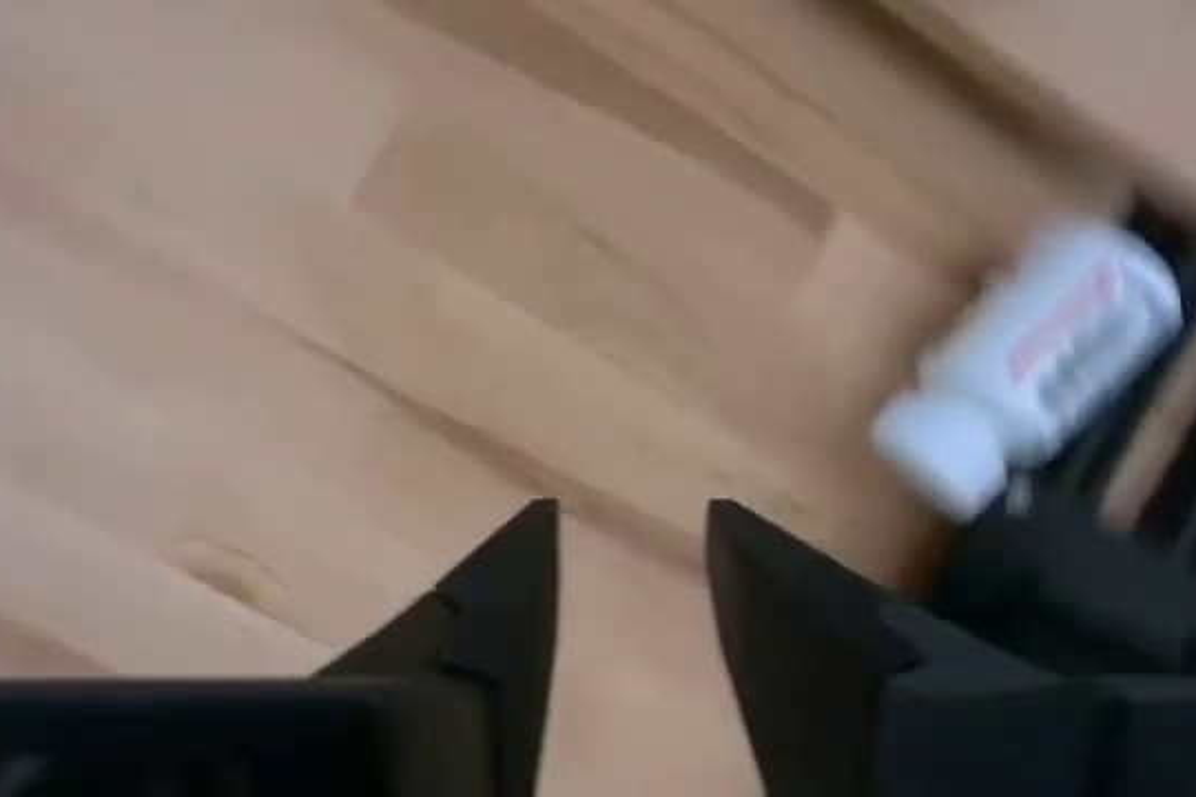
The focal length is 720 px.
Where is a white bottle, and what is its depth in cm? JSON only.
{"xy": [1068, 328], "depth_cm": 22.2}
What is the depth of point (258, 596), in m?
0.25
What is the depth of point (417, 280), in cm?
25.0
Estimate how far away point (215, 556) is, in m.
0.25
